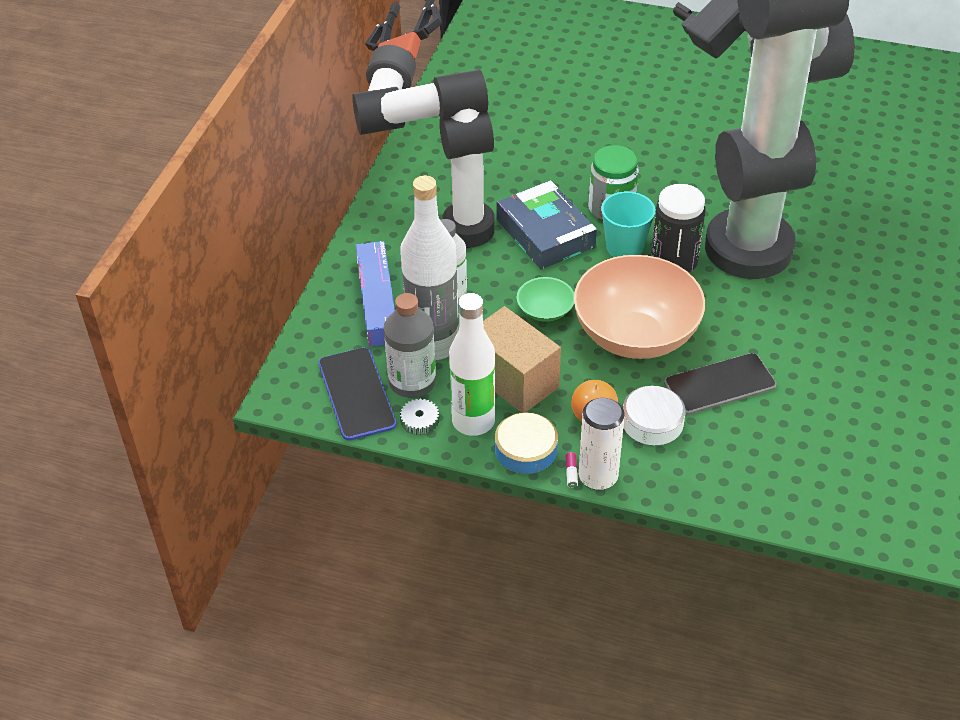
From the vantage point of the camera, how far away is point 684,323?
1997 millimetres

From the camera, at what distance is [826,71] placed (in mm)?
1938

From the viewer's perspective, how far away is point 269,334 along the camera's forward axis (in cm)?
245.9

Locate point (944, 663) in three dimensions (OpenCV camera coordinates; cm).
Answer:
(79.4, 51.9, 234.6)

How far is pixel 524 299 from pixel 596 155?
268mm

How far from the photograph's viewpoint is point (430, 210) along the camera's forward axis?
1.803 meters

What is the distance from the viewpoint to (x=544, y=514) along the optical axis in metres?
2.567

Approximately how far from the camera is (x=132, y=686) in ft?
7.660

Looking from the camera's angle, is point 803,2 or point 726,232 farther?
point 726,232

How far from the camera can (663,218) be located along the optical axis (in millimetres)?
2020

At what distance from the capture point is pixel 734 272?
2083 mm

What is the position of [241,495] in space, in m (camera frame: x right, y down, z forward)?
(-0.433, 0.246, 2.492)

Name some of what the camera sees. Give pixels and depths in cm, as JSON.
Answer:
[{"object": "phone", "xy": [721, 383], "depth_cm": 193.5}, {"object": "box", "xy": [375, 289], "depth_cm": 203.1}]

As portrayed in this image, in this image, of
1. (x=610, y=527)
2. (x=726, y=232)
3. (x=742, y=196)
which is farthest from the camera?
(x=610, y=527)

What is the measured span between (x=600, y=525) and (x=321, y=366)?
79.4 cm

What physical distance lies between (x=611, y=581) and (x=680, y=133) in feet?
2.628

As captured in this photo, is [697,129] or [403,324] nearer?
[403,324]

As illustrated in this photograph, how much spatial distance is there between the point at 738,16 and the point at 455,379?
0.702 m
